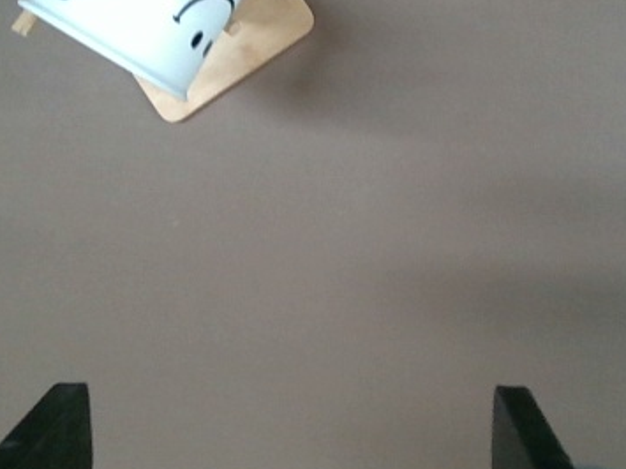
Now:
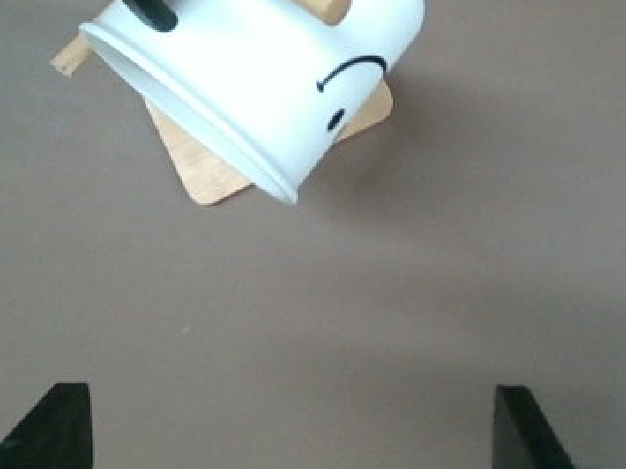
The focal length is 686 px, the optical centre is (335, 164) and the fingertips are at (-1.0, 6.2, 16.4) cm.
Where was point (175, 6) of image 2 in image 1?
out of view
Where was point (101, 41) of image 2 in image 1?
[30, 10]
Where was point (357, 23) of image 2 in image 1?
out of view
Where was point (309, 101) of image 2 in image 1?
[170, 30]
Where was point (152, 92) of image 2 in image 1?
[83, 39]
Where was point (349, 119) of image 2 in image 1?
[211, 37]
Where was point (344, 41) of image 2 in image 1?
out of view
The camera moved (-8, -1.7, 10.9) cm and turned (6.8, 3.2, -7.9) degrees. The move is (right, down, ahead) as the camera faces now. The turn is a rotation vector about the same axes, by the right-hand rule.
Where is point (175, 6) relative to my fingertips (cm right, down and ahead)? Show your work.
Same point in image 1: out of view, so can't triangulate
Depth by eye ≈ 20.5 cm
Right of the camera = (x − centre x) × depth ÷ focal length = (175 − 335) × 20.5 ÷ 686 = -4.8 cm
Down from the camera = (y − centre y) × depth ÷ focal length = (6 − 164) × 20.5 ÷ 686 = -4.7 cm
Offset = (right, down, depth) − fingertips = (-4.8, -4.7, 20.5) − (-1.0, 6.2, 16.4) = (-3.8, -10.9, 4.1) cm
Between the fingers? no
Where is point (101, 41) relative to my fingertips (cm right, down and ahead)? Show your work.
Same point in image 1: (30, 10)
Lens distortion: small
With the camera's turn undone = (30, 10) rotated by (-6.8, -3.2, 7.9) degrees = (10, 48)
Parallax in x = 10 − 101 = -91 px
Pixels from centre = 10 − 335 = -325 px
Depth = (focal length × move right − pixels from centre × move ahead) ÷ parallax = (686 × (-8) − (-325) × 10.9) ÷ (-91) = (-5488 − (-3542.5)) ÷ (-91) = -1945.5 ÷ (-91) = 21.4 cm
Right of the camera = (x − centre x) × depth ÷ focal length = (101 − 335) × 21.4 ÷ 686 = -7.3 cm
Down from the camera = (y − centre y) × depth ÷ focal length = (41 − 164) × 21.4 ÷ 686 = -3.8 cm
Offset = (right, down, depth) − fingertips = (-7.3, -3.8, 21.4) − (-1.0, 6.2, 16.4) = (-6.3, -10.0, 5.0) cm
Between the fingers? no
